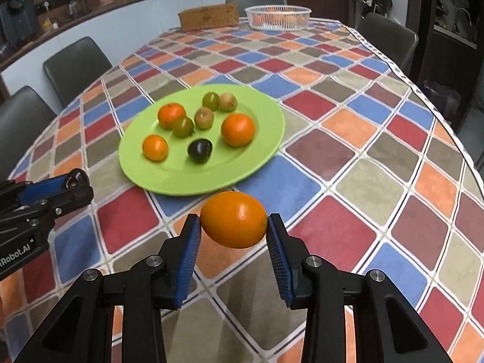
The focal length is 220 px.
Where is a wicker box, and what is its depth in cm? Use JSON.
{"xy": [215, 16], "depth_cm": 78.3}
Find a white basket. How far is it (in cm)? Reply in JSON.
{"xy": [262, 18], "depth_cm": 67.7}
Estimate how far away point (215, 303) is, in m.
0.147
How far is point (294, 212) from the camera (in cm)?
19.8
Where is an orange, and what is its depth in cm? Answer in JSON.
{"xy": [234, 219], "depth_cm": 10.8}
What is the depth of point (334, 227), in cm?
18.1
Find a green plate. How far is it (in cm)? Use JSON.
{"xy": [177, 175], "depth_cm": 23.0}
